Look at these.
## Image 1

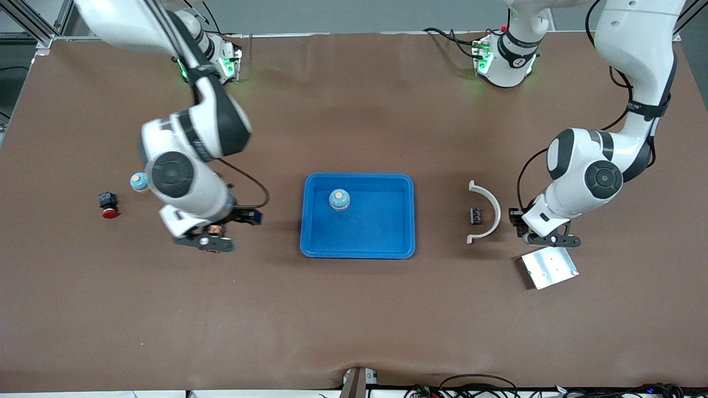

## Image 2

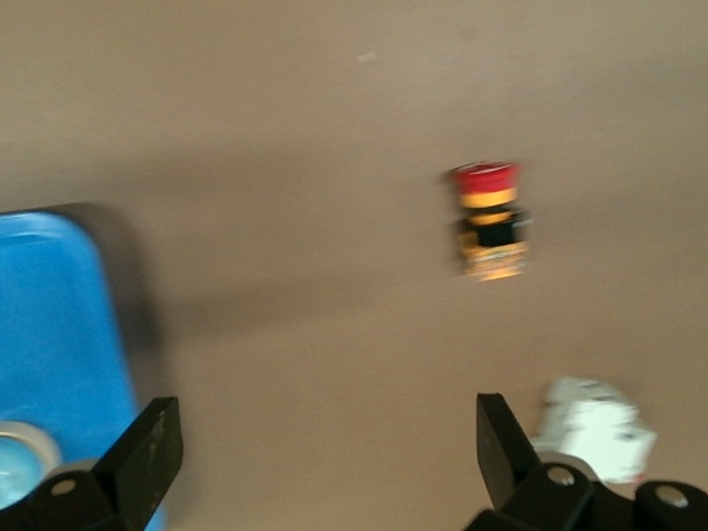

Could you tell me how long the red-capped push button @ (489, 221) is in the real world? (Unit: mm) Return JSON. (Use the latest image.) {"result_mm": 80}
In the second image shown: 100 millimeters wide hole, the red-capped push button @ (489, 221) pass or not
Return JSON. {"result": true}
